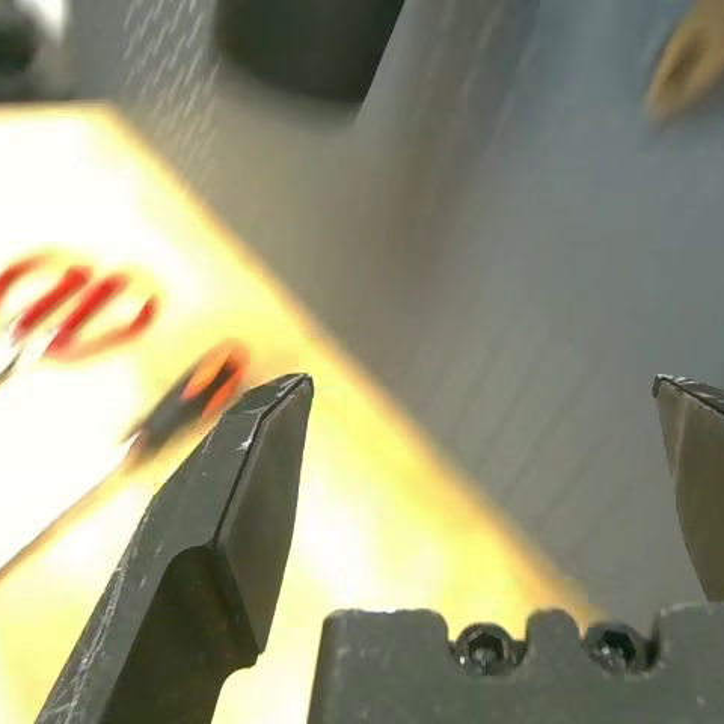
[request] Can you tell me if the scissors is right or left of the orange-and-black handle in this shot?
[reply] left
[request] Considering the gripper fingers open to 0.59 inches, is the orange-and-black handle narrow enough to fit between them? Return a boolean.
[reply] false
